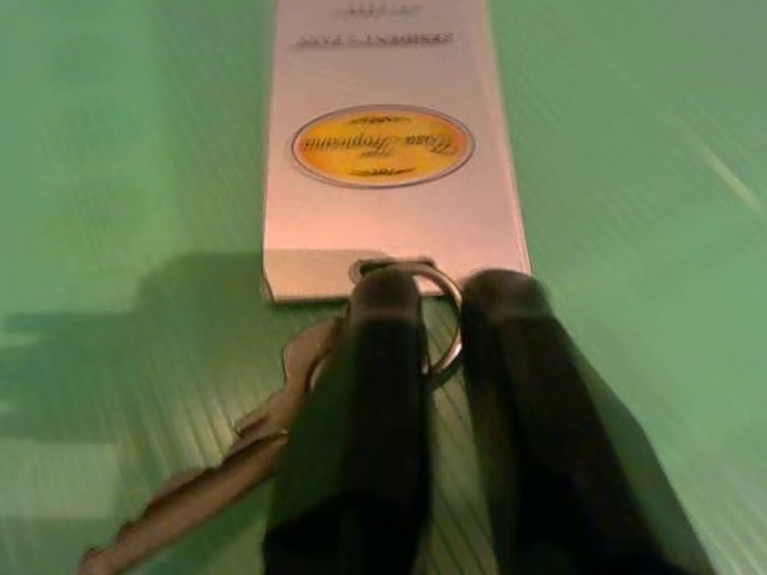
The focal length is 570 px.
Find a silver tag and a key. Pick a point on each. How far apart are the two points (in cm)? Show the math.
Silver tag: pixel (382, 135), depth ≈ 11.4 cm
Key: pixel (214, 502), depth ≈ 8.7 cm
Offset across the image ≈ 6.7 cm
Depth offset = 11.4 - 8.7 = 2.7 cm
Distance = sqrt(offset across the image^2 + depth offset^2) = sqrt(6.7^2 + 2.7^2) = 7.2 cm
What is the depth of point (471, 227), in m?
0.11
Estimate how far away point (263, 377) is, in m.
0.10
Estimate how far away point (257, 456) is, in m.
0.09
